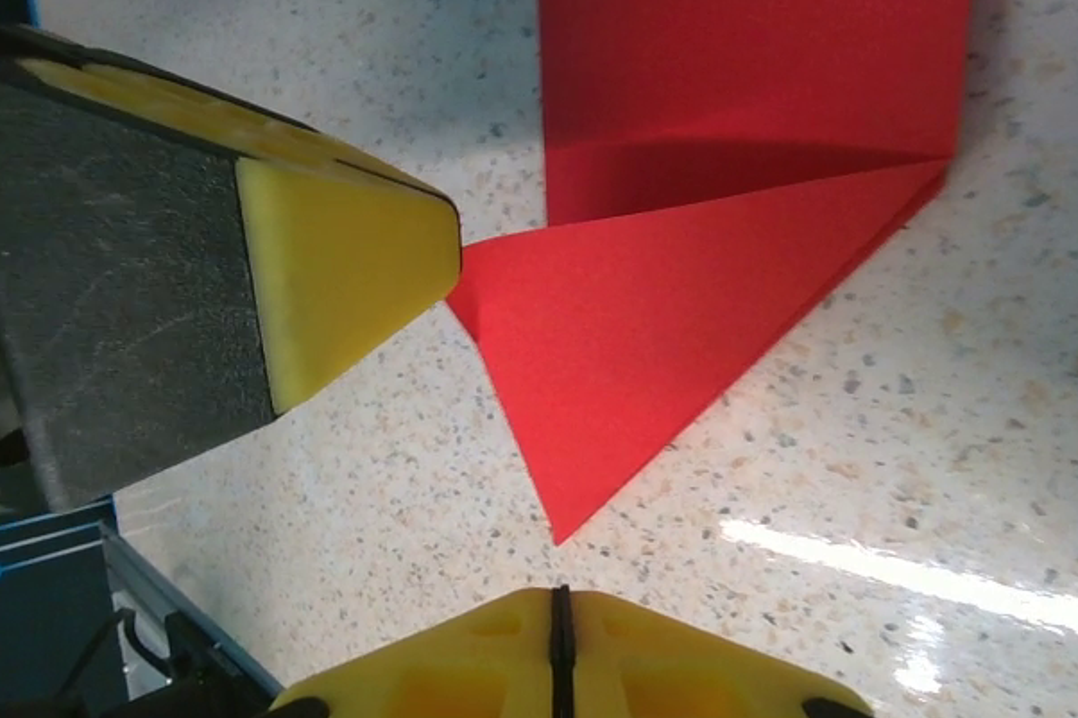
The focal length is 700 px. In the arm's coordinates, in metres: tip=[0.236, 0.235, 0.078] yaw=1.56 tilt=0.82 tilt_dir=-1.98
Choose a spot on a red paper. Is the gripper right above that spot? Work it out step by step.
Red paper: pixel (751, 88)
Spot straight below the gripper: (808, 491)
Error right in the image ≈ -0.014 m
Error up in the image ≈ 0.080 m
Image right, in the arm's axes = (cos(yaw), sin(yaw)) = (cos(1.56), sin(1.56)) = (0.011, 1.000)
Image up, in the arm's axes = (-sin(yaw), cos(yaw)) = (-1.000, 0.011)
Move = error right · image right + error up · image up = -0.014 · (0.011, 1.000) + 0.080 · (-1.000, 0.011) = (-0.080, -0.013) m
New position = tip + move = (0.236, 0.235) + (-0.080, -0.013) = (0.156, 0.222) m
Distance to move = √((-0.080)² + (-0.013)²) = 0.081 m
Lined up (within 0.02 m)? 0.081 ≥ 0.02, so no
